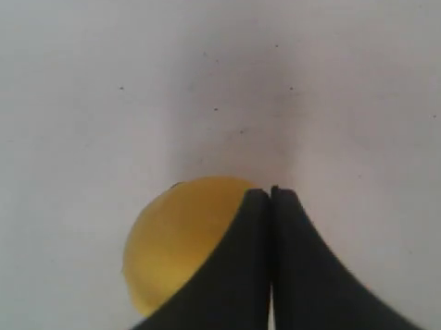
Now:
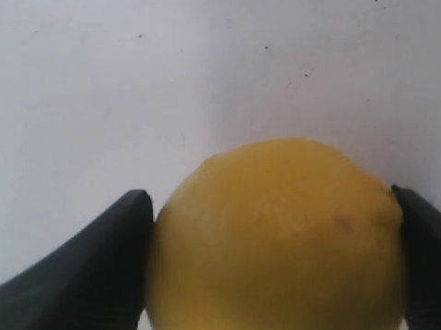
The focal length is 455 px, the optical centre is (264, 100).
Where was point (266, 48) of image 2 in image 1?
[216, 109]
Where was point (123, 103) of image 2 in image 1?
[105, 134]
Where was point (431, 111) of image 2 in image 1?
[317, 164]
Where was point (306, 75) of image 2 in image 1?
[242, 131]
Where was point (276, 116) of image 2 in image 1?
[219, 156]
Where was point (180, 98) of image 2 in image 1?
[150, 136]
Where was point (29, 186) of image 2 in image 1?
[18, 191]
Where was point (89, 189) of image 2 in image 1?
[71, 198]
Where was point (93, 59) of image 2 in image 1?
[83, 98]
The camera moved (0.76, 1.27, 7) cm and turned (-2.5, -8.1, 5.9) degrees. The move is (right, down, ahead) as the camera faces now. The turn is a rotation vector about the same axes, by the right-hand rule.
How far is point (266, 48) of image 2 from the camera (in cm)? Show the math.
In image 1: (216, 109)
Lens distortion: small
With the camera's turn undone = (216, 109) rotated by (2.5, 8.1, -5.9) degrees = (281, 91)
Parallax in y = 91 - 48 = 43 px
Pixels from centre = 91 - 100 = -9 px
Depth = (focal length · move down - pixels from centre · move ahead) / parallax = (455 · 1.27 - (-9) · 7) / 43 = (577.85 - (-63)) / 43 = 640.85 / 43 = 14.9 cm
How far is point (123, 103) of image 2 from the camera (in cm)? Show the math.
In image 1: (105, 134)
Lens distortion: small
With the camera's turn undone = (105, 134) rotated by (2.5, 8.1, -5.9) degrees = (178, 125)
Parallax in x = 178 - 123 = 55 px
Pixels from centre = 178 - 264 = -86 px
Depth = (focal length · move right - pixels from centre · move ahead) / parallax = (455 · 0.76 - (-86) · 7) / 55 = (345.8 - (-602)) / 55 = 947.8 / 55 = 17.2 cm
